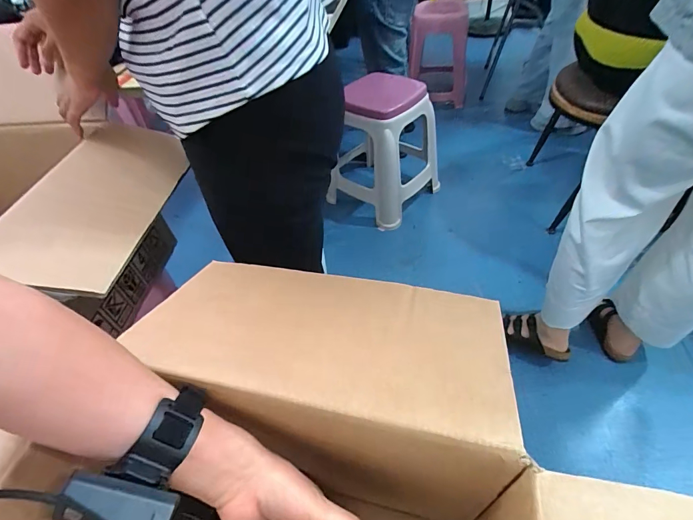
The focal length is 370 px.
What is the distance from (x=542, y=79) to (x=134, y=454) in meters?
2.021

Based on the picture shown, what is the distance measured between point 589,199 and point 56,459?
3.067 ft

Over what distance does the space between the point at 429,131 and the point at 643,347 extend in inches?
38.15

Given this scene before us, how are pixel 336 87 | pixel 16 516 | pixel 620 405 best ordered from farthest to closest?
1. pixel 620 405
2. pixel 336 87
3. pixel 16 516

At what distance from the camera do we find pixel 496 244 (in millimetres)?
1463

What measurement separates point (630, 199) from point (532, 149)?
1.080m

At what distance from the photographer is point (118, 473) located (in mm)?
250

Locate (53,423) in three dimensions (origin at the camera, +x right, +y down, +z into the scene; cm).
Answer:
(-18.9, 10.5, 24.1)

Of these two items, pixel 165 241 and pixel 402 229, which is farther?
pixel 402 229

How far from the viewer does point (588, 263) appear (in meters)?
0.847

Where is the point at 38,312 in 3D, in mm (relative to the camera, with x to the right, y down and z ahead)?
(-205, 35, 248)

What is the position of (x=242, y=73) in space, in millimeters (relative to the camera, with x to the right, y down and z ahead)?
(-111, -200, 399)

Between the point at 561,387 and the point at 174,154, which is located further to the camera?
the point at 561,387

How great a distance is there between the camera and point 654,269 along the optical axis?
921mm

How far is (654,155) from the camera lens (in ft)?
2.150

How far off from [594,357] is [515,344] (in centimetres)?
23.3

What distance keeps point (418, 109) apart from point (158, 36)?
39.21 inches

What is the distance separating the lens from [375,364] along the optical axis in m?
0.304

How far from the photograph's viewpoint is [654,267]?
3.018 ft

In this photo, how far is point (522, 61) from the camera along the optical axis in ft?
6.086

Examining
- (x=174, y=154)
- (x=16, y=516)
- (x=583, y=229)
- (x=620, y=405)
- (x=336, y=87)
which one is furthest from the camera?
(x=620, y=405)

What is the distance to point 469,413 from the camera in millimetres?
270

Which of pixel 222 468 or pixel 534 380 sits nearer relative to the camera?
pixel 222 468
